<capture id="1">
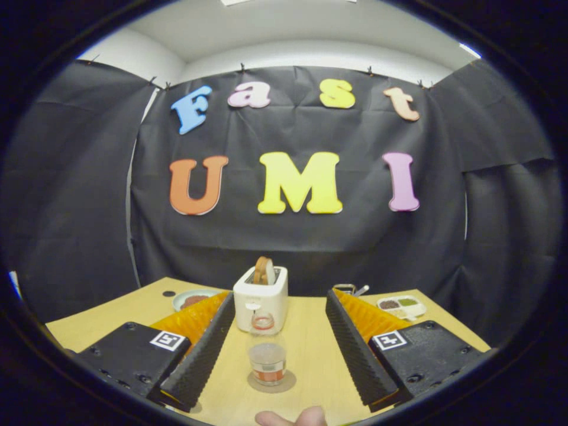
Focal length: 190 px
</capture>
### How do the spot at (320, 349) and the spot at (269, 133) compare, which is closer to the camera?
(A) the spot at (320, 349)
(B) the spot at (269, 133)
A

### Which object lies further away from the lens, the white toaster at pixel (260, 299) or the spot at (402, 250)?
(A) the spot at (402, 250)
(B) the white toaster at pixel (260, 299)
A

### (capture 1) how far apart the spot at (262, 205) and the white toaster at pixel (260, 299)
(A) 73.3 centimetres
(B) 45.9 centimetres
B

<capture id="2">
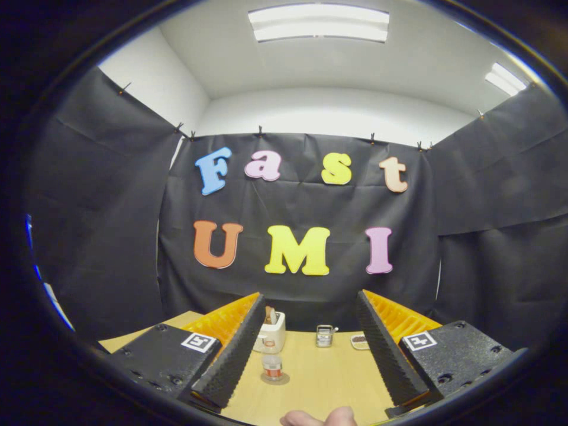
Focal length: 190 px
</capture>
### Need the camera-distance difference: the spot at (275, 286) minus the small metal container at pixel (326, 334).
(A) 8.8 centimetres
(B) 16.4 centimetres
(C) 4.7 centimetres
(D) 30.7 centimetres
D

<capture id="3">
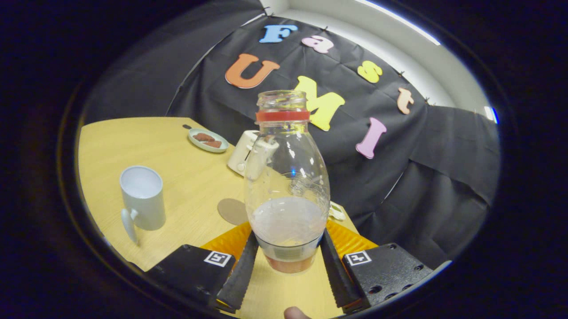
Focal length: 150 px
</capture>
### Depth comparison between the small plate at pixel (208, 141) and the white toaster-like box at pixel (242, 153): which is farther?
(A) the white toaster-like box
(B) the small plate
B

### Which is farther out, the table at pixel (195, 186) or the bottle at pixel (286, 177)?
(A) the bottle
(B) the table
B

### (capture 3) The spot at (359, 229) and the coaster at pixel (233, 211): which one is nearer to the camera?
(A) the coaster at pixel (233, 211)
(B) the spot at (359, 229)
A

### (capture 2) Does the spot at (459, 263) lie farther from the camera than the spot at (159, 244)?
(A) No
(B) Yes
A

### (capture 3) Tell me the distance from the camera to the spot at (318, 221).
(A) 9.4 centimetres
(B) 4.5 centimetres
A

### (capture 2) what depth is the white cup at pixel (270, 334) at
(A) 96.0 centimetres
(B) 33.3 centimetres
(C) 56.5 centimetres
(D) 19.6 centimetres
C

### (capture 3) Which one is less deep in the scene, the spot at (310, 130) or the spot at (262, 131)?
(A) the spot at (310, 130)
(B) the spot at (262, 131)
B

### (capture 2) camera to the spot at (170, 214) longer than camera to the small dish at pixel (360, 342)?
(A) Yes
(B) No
A

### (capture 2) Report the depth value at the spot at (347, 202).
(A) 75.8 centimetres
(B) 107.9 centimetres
B

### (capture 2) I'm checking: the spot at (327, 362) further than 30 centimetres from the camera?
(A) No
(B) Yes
B

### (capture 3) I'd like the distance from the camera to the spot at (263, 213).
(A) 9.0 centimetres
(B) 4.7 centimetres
A

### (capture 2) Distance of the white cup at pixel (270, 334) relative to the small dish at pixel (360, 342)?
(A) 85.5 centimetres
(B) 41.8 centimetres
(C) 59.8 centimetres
B

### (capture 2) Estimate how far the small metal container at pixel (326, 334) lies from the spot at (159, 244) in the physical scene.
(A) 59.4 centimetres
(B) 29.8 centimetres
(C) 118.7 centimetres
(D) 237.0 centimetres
C

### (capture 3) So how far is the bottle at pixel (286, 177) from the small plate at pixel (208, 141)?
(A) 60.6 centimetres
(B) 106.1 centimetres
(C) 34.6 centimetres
A

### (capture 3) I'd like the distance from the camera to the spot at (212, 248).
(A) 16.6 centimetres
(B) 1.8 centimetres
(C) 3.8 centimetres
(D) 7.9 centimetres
D

